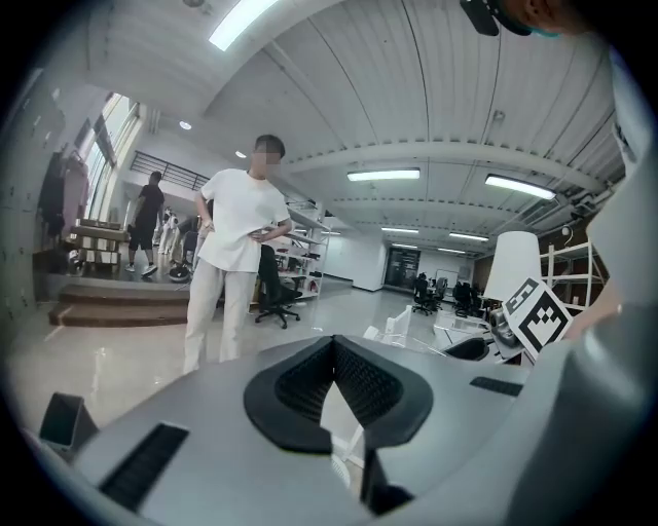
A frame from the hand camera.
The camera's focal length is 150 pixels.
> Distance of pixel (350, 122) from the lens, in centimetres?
About 165.3cm.
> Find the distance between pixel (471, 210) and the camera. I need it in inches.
About 110.4in.
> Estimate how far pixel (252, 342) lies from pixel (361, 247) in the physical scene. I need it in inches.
About 197.0in.
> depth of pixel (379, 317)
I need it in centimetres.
About 325.5cm.
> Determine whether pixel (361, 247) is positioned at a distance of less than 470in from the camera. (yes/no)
Yes.
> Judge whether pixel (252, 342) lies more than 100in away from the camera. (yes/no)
No.
